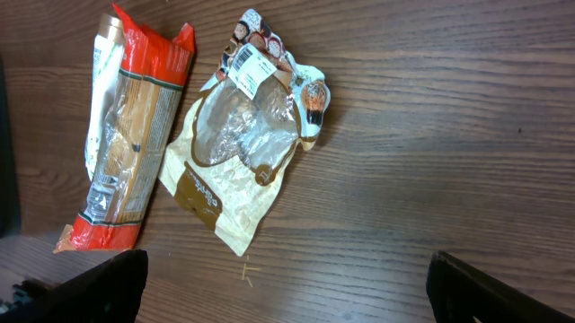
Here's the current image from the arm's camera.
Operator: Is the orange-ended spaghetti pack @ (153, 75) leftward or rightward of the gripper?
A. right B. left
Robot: B
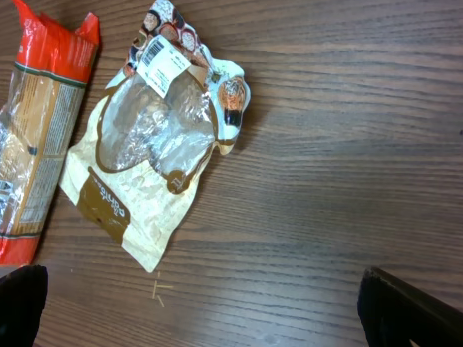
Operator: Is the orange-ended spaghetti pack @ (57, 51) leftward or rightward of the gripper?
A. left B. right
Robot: A
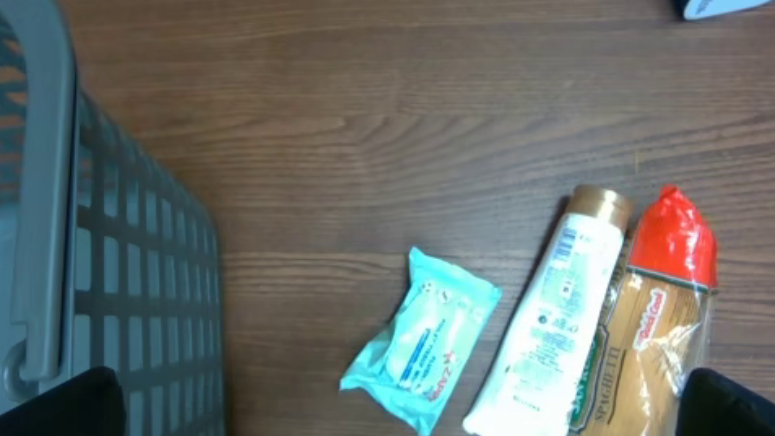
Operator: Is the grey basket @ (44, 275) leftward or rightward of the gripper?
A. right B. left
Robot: B
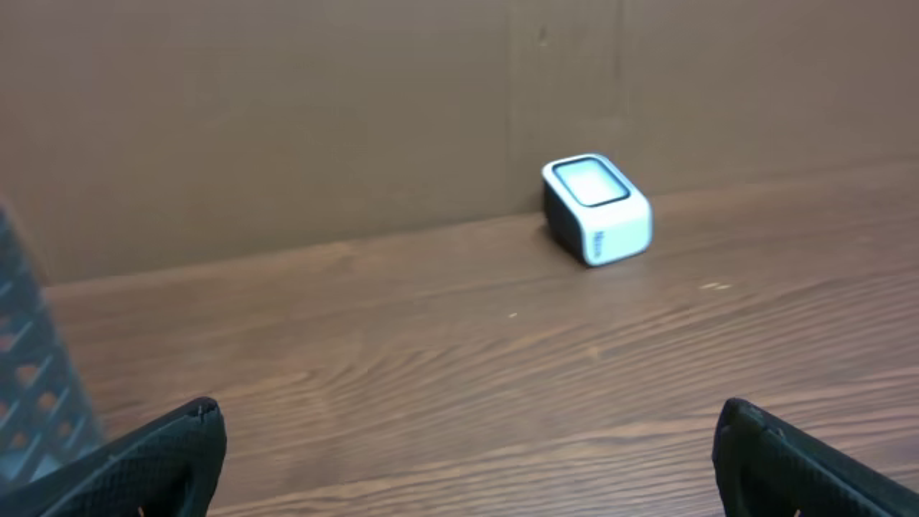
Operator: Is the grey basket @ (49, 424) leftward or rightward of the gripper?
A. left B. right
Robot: A
